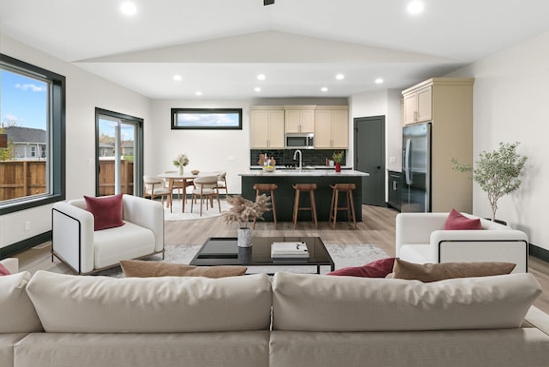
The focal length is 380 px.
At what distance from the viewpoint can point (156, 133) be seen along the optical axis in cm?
969

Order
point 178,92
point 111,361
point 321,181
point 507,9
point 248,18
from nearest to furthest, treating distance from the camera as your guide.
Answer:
point 111,361 → point 507,9 → point 248,18 → point 321,181 → point 178,92

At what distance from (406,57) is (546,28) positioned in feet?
5.86

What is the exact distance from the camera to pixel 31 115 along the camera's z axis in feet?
16.5

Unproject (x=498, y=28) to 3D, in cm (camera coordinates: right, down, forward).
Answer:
(259, -179, 439)

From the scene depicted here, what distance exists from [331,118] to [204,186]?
11.7 feet

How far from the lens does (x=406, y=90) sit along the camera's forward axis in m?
6.79

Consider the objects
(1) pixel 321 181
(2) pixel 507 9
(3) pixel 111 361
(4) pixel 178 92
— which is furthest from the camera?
(4) pixel 178 92

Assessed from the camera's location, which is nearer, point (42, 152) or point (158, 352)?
point (158, 352)

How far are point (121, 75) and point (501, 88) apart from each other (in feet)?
19.4

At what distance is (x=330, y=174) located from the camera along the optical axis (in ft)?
21.3

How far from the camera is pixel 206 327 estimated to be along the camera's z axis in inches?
47.6

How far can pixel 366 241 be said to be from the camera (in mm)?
5213

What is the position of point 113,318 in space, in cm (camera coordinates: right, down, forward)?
(-51, 43, 119)

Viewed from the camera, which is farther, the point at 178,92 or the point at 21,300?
the point at 178,92

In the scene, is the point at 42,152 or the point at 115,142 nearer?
the point at 42,152

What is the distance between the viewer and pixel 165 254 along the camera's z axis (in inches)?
177

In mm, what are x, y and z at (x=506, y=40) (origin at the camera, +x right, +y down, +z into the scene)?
(2865, -1765, 4684)

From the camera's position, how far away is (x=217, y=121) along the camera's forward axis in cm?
970

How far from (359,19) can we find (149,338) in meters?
4.60

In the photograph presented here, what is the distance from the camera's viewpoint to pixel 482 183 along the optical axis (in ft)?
15.7

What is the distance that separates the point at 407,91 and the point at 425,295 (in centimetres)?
616

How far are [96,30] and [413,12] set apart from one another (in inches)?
149
